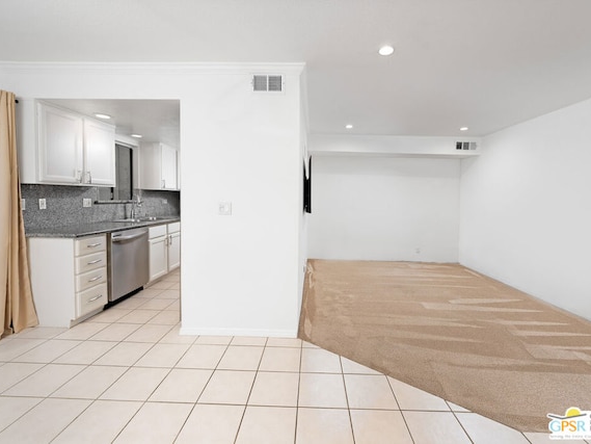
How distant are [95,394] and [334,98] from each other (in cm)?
348

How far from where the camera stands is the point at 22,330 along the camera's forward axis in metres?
2.85

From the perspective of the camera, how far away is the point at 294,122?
2619 millimetres

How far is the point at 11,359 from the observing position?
2375mm

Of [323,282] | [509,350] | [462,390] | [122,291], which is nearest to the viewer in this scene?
[462,390]

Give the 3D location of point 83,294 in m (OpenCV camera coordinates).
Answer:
(-2.10, 0.72, 3.00)

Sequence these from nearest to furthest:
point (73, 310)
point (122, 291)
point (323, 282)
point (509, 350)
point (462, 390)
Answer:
1. point (462, 390)
2. point (509, 350)
3. point (73, 310)
4. point (122, 291)
5. point (323, 282)

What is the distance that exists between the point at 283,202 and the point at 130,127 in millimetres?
2524

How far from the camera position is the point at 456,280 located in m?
4.67

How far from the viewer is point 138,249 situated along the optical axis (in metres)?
3.81

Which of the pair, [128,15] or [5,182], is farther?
[5,182]

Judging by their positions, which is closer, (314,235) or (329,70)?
(329,70)

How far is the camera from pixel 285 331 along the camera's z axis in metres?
2.72

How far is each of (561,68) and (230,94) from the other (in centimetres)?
303

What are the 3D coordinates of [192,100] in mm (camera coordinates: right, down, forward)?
(-935, -1116, 2708)

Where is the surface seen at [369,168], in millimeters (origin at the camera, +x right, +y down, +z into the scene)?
(1585, -1125, 6059)

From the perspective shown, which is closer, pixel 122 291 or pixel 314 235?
pixel 122 291

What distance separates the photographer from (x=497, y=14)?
1.81m

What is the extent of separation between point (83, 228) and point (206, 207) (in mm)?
1686

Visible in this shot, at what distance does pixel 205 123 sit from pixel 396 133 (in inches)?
144

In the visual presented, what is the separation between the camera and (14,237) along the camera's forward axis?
9.10 ft

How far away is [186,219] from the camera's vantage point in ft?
9.04

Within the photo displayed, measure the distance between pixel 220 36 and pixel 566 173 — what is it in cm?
420
